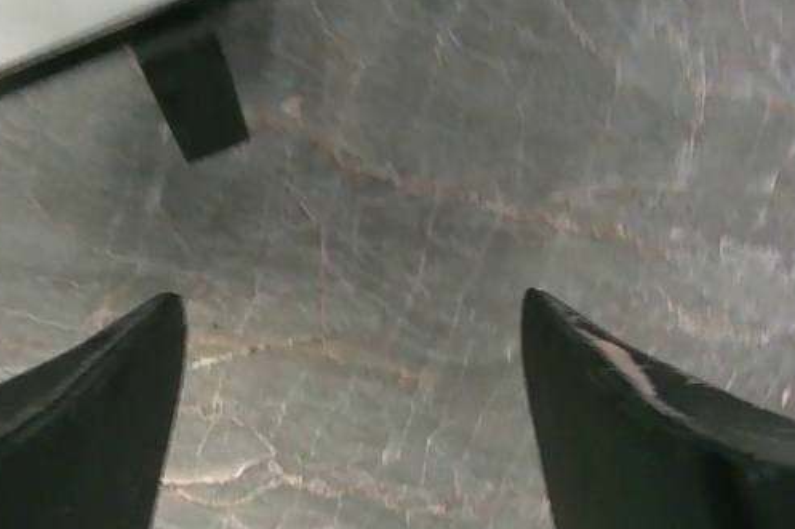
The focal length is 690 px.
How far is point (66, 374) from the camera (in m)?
0.102
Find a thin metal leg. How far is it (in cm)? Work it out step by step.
Pixel: (184, 63)
Endpoints: (159, 106), (231, 75)
Size in pixels = sqrt((231 - 159)^2 + (106 - 75)^2) = 78 px
Real size ≈ 1.3 cm
Distance from the camera = focal length * real size / size in pixels = 690 * 1.3 / 78 = 11.5 cm
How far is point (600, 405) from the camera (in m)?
0.095
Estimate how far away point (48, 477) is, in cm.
8.8
